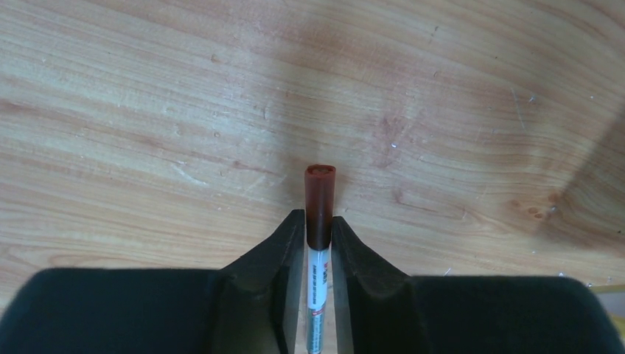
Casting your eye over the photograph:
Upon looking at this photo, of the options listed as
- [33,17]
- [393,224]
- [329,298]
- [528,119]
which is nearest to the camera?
[33,17]

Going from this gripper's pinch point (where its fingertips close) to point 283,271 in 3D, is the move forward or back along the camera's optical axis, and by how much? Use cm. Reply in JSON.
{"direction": "back", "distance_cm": 7.0}

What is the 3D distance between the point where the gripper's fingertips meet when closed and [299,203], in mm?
12

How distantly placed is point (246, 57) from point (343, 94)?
1.59 inches

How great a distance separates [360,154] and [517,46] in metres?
0.073

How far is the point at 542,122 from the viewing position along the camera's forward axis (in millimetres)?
136

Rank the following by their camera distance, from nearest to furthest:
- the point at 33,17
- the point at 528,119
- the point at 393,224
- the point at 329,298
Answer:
the point at 33,17
the point at 528,119
the point at 393,224
the point at 329,298

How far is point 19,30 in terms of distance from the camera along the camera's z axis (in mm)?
115

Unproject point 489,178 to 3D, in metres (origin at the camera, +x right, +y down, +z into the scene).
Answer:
(0.081, -0.001, 0.150)

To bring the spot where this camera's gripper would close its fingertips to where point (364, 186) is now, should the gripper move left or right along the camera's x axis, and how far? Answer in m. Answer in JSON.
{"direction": "right", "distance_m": 0.023}

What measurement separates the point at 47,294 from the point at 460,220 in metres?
0.163

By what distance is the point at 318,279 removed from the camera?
0.508 ft

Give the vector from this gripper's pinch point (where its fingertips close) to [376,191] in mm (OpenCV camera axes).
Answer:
(29, -13, 2)

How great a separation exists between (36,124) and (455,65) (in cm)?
17.4

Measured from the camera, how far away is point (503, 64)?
125 millimetres

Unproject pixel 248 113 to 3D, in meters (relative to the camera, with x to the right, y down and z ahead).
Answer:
(-0.029, -0.028, 0.132)

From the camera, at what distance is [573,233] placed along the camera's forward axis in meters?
0.167

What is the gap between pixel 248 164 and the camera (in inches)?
5.65

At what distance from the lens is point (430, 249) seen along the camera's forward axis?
170 mm

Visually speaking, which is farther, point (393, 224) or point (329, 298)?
point (329, 298)

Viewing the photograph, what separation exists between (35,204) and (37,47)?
0.249 feet

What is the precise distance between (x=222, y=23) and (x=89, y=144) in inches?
3.14

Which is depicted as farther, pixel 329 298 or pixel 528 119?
pixel 329 298

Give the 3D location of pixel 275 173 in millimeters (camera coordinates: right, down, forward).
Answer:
(-20, -3, 146)

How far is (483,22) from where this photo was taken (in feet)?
0.385

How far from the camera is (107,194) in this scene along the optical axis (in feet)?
0.490
